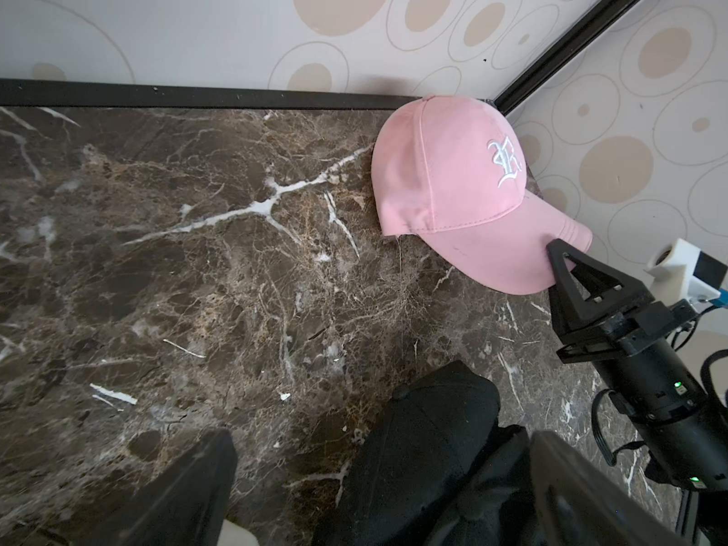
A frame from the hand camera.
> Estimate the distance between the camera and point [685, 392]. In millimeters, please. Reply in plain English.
From the look of it, point [685, 392] is 222 mm from the camera.
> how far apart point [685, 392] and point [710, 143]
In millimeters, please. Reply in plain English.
The Euclidean distance from point [685, 392] to point [710, 143] measures 414 mm.
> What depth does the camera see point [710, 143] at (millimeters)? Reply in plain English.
From the viewpoint of this photo, point [710, 143] is 415 mm away.
